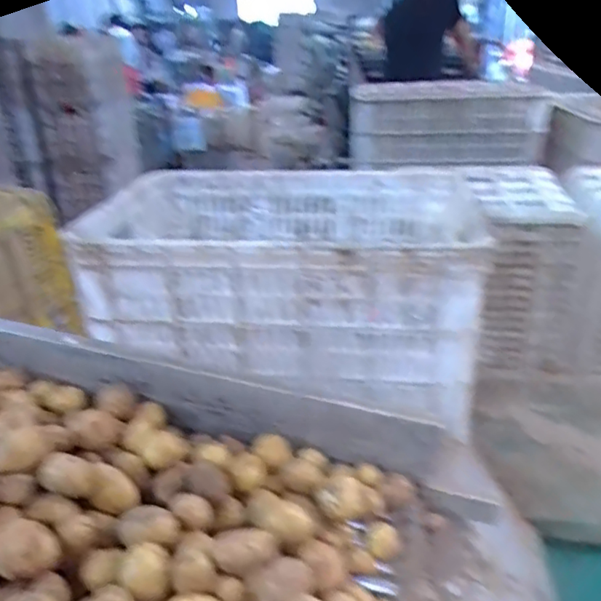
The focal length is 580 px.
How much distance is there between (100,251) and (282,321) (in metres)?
0.239

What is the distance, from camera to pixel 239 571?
54.5 cm

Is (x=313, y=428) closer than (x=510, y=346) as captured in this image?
Yes

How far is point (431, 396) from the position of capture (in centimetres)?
71.3

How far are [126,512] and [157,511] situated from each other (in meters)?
0.030

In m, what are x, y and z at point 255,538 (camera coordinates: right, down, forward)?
(-0.044, 0.228, 0.557)

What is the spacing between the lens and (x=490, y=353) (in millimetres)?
1062

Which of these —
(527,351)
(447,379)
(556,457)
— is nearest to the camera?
(447,379)

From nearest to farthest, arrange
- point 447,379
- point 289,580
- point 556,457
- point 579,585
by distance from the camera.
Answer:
point 289,580 → point 447,379 → point 579,585 → point 556,457

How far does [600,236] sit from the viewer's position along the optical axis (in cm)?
98.4

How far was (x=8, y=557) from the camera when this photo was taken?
0.494m

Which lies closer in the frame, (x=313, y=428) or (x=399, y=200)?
(x=313, y=428)

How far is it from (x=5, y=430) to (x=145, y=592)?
21.6 centimetres

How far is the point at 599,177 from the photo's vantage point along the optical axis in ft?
3.696

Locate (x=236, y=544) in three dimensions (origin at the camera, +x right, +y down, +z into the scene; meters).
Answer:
(-0.061, 0.231, 0.547)

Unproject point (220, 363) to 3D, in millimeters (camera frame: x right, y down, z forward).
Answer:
(-104, 81, 750)

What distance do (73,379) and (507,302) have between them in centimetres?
72.7

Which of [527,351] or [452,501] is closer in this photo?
[452,501]

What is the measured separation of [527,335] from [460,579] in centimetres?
51.4

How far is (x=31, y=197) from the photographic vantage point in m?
1.011

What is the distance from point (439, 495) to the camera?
732 mm

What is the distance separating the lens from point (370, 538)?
0.661 meters

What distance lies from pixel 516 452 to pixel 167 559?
621mm
